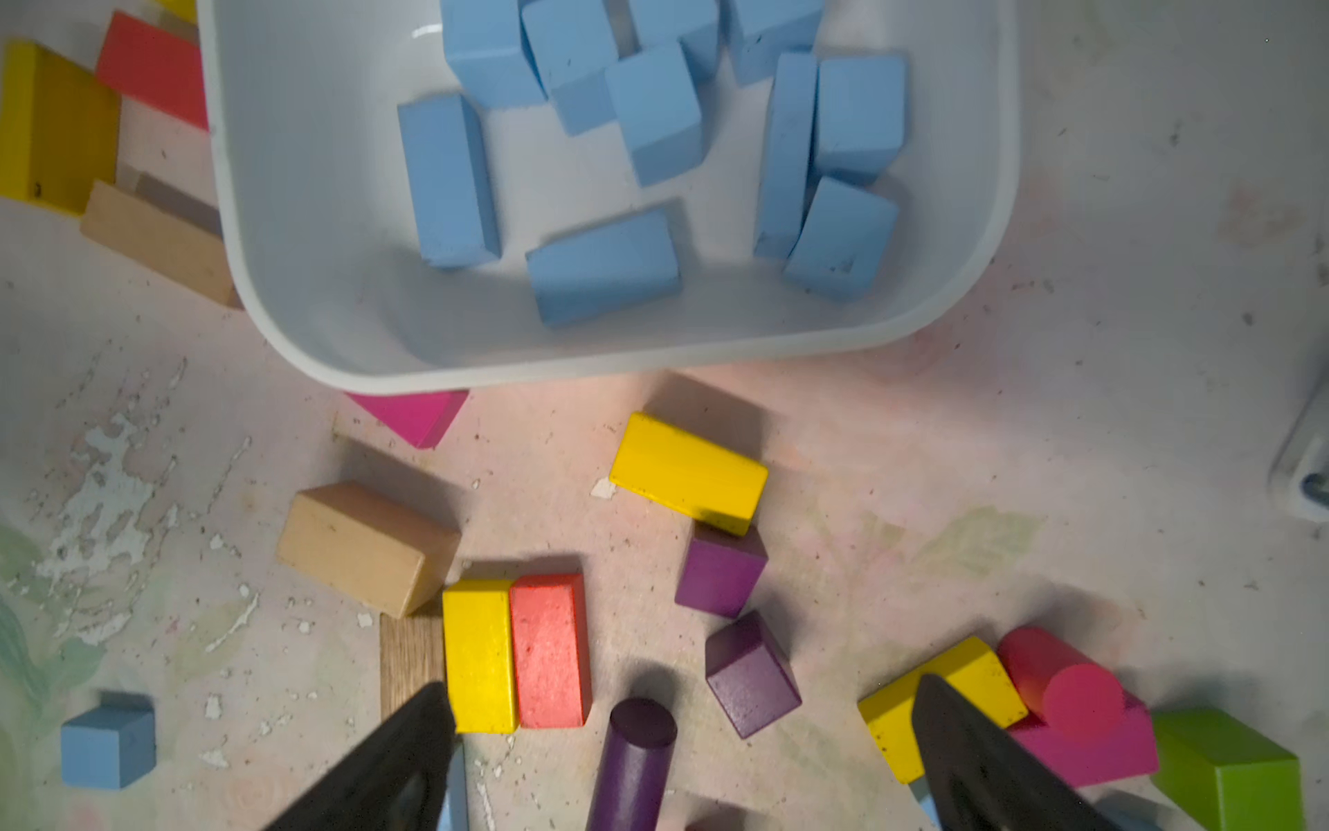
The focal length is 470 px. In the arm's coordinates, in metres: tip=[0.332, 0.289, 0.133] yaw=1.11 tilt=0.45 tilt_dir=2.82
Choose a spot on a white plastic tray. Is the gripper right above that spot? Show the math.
White plastic tray: pixel (311, 67)
Where the gripper would land: (689, 566)
Error right in the picture: about -0.143 m
Error up in the picture: about 0.175 m
Picture right, in the arm's axes = (cos(yaw), sin(yaw)) = (cos(1.11), sin(1.11)) = (0.445, 0.896)
Picture up, in the arm's axes = (-sin(yaw), cos(yaw)) = (-0.896, 0.445)
Move = error right * picture right + error up * picture up = -0.143 * (0.445, 0.896) + 0.175 * (-0.896, 0.445) = (-0.220, -0.050) m
Target = tip + move = (0.332, 0.289) + (-0.220, -0.050) = (0.112, 0.239) m
Length of the move = sqrt((-0.220)^2 + (-0.050)^2) = 0.226 m
Lined up (within 0.02 m)? 0.226 >= 0.02, so no
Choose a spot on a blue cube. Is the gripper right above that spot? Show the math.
Blue cube: pixel (653, 93)
Where the gripper would land: (689, 566)
Error right in the picture: about -0.015 m
Error up in the picture: about 0.165 m
Picture right, in the arm's axes = (cos(yaw), sin(yaw)) = (cos(1.11), sin(1.11)) = (0.445, 0.896)
Picture up, in the arm's axes = (-sin(yaw), cos(yaw)) = (-0.896, 0.445)
Move = error right * picture right + error up * picture up = -0.015 * (0.445, 0.896) + 0.165 * (-0.896, 0.445) = (-0.155, 0.060) m
Target = tip + move = (0.332, 0.289) + (-0.155, 0.060) = (0.177, 0.349) m
Length of the move = sqrt((-0.155)^2 + 0.060^2) = 0.166 m
Lined up (within 0.02 m)? 0.166 >= 0.02, so no
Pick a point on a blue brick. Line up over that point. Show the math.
Blue brick: pixel (606, 269)
Where the gripper would land: (689, 566)
Error right in the picture: about -0.035 m
Error up in the picture: about 0.110 m
Picture right, in the arm's axes = (cos(yaw), sin(yaw)) = (cos(1.11), sin(1.11)) = (0.445, 0.896)
Picture up, in the arm's axes = (-sin(yaw), cos(yaw)) = (-0.896, 0.445)
Move = error right * picture right + error up * picture up = -0.035 * (0.445, 0.896) + 0.110 * (-0.896, 0.445) = (-0.114, 0.018) m
Target = tip + move = (0.332, 0.289) + (-0.114, 0.018) = (0.218, 0.307) m
Length of the move = sqrt((-0.114)^2 + 0.018^2) = 0.115 m
Already lined up (within 0.02 m)? 0.115 >= 0.02, so no
